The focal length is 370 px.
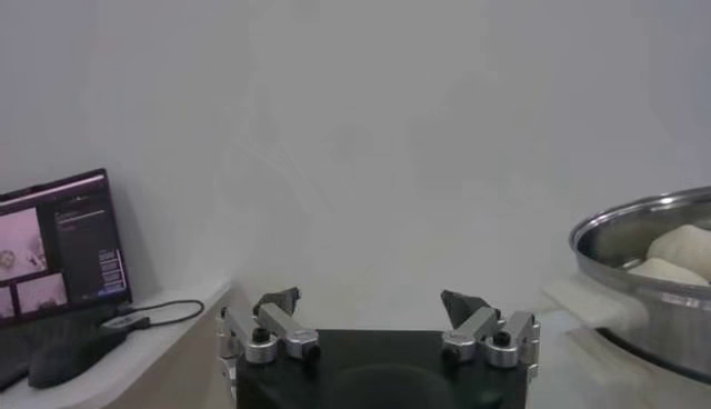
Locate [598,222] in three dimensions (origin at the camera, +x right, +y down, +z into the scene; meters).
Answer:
(0.290, 0.020, 0.437)

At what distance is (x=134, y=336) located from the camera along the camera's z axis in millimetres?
491

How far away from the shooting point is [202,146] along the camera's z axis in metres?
0.655

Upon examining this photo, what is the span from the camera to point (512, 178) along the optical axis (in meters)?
0.636

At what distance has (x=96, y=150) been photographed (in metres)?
0.666

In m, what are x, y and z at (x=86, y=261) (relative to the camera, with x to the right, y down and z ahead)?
(-0.483, 0.099, 0.644)

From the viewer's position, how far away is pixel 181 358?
0.718 metres

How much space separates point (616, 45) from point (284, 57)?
543 millimetres

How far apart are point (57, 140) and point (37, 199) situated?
0.112 metres

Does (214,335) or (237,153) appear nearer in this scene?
(237,153)

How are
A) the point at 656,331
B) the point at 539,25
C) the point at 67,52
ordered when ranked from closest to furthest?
1. the point at 656,331
2. the point at 539,25
3. the point at 67,52

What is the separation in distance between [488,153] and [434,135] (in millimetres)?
98

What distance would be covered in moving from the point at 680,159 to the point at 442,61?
1.404 ft

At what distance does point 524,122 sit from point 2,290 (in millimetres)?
974

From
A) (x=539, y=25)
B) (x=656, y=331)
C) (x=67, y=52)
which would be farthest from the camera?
(x=67, y=52)

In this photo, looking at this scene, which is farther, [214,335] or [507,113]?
[214,335]

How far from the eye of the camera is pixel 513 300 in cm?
66.2

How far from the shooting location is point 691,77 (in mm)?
573

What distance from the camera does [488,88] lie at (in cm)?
61.7

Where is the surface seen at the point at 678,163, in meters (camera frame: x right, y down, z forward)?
(0.537, -0.071, 0.605)

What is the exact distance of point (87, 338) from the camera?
440 millimetres

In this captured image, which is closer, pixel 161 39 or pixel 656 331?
pixel 656 331

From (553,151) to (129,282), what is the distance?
815 millimetres
